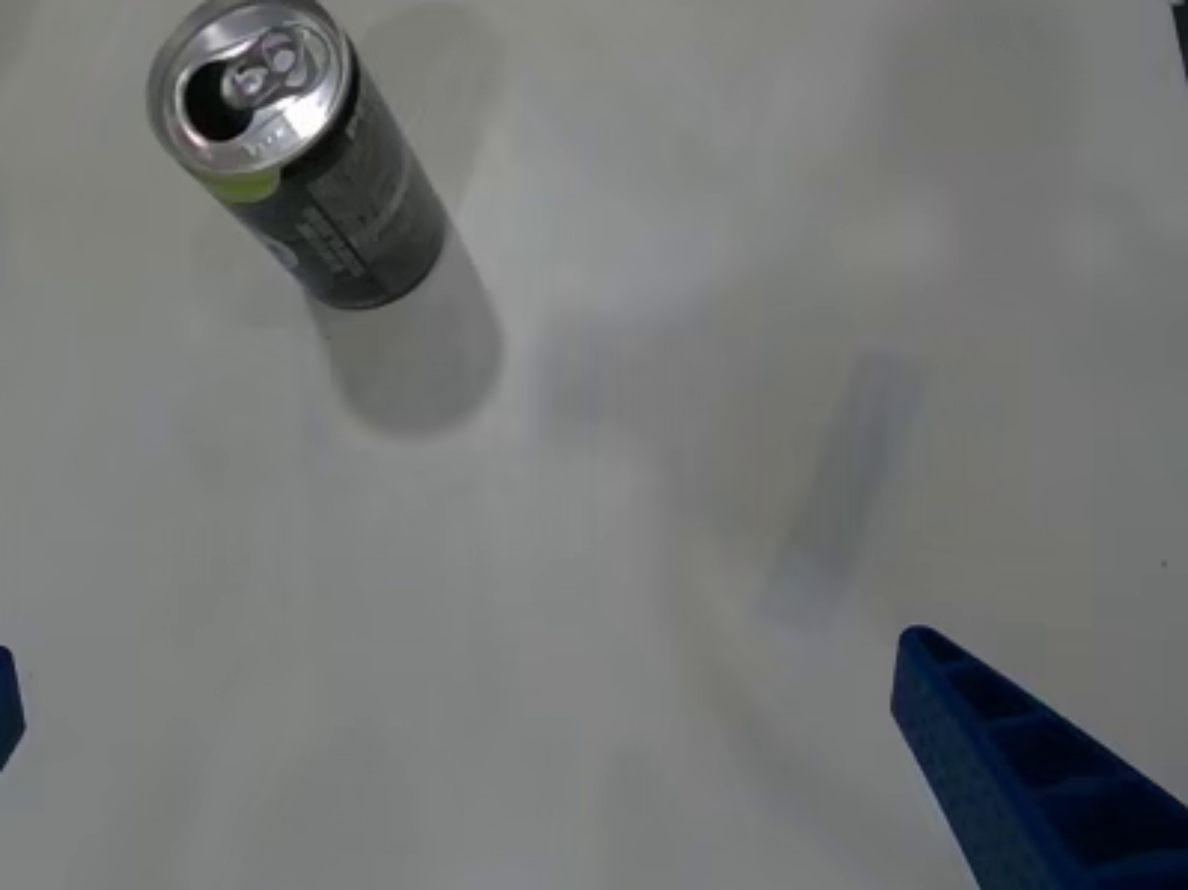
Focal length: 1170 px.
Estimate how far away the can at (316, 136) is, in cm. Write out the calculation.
Actual size ≈ 4.8 cm
Edge pixels: (238, 215), (373, 80)
Apparent size = √((373 − 238)² + (215 − 80)²) = 191 px
Depth = focal length × actual size / apparent size = 1170 × 4.8 / 191 = 29.4 cm
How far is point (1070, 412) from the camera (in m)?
0.321
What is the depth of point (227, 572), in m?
0.358
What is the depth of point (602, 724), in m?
0.324
